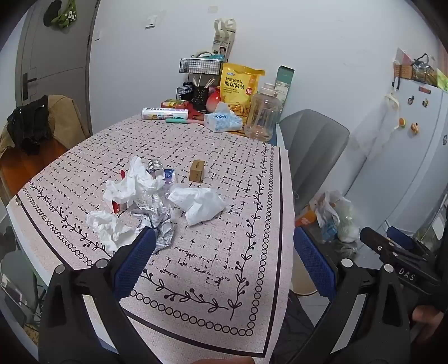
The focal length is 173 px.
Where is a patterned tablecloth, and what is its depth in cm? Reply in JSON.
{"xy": [213, 252], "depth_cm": 25.4}
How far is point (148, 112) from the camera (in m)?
0.632
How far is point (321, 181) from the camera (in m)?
0.696
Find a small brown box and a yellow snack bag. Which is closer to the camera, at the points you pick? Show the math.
Small brown box: at (197, 171), depth ≈ 36.8 cm
Yellow snack bag: at (239, 89), depth ≈ 73.1 cm
Comparison: 36.8 < 73.1
Closer: small brown box
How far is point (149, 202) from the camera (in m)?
0.284
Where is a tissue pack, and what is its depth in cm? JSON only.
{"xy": [223, 120], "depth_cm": 63.2}
